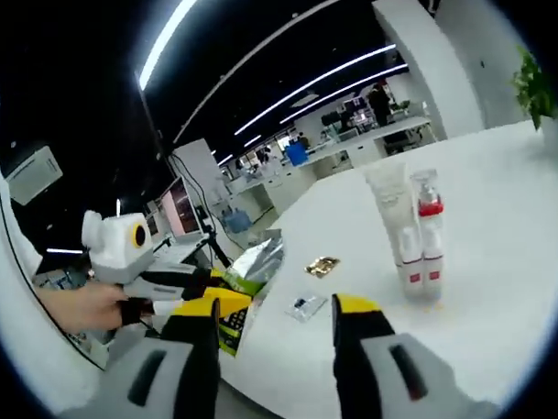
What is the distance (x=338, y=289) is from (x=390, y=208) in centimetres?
18.3

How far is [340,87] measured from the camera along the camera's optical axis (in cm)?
466.9

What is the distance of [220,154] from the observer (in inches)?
213.40

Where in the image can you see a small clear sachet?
(303, 306)

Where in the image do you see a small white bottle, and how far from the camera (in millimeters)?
(409, 259), 189 millimeters

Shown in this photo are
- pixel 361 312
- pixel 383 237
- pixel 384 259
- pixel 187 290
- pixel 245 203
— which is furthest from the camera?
pixel 245 203

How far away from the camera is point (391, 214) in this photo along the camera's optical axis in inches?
8.97

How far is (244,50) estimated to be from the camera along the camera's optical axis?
6.962 ft

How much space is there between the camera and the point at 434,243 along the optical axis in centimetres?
16.5

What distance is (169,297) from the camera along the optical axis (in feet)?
0.48

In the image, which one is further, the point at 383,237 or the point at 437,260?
the point at 383,237

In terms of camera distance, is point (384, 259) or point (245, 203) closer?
point (384, 259)

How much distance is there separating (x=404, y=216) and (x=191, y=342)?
0.866ft

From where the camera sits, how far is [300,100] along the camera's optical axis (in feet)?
16.42

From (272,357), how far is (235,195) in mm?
3737

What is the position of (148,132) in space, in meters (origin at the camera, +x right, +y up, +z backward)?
(-0.389, 0.233, -0.445)

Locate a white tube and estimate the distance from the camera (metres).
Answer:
(388,196), 0.222 metres

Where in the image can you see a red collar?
(431, 210)

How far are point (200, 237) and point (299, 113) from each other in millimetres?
5512

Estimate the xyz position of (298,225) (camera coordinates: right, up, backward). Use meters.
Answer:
(0.073, -0.059, -0.723)

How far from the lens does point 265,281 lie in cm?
17.7
